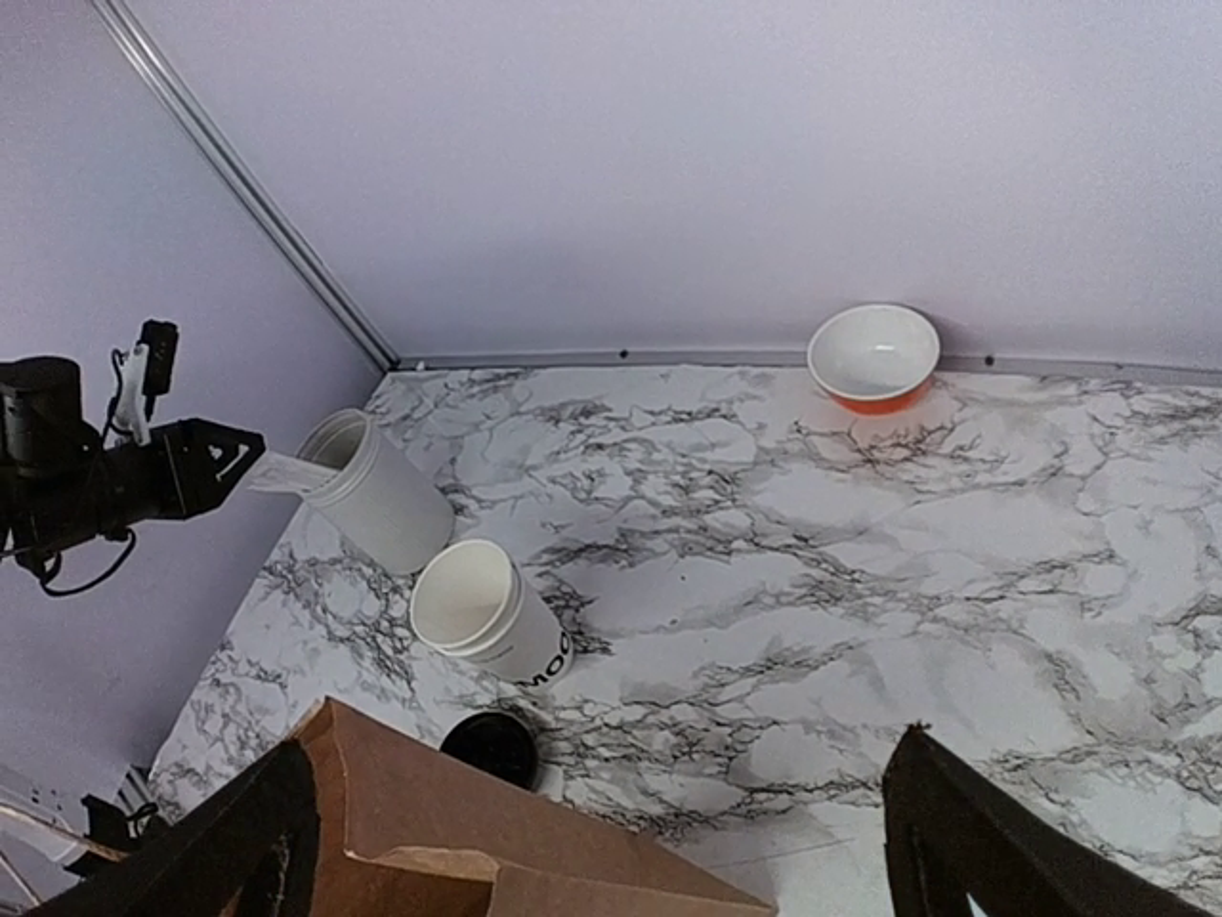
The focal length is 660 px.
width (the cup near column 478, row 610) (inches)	3.1
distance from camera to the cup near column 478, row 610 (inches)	18.4
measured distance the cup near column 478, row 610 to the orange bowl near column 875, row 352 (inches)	16.1
